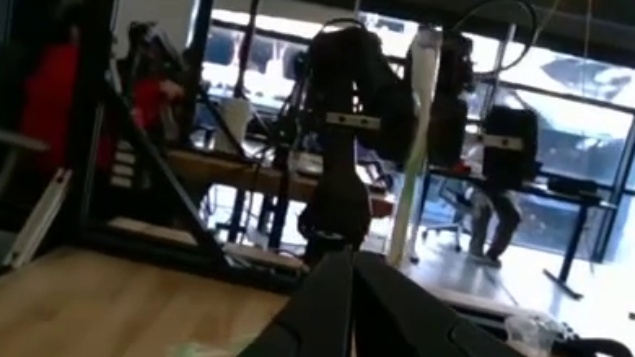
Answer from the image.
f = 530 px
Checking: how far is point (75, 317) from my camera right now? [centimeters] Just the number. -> 53.9
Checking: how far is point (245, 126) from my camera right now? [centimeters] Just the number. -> 206.8
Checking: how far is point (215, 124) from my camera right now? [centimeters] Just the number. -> 204.5
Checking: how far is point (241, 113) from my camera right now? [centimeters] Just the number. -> 206.6
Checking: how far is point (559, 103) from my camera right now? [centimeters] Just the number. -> 443.3
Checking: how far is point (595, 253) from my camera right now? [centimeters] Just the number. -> 451.6
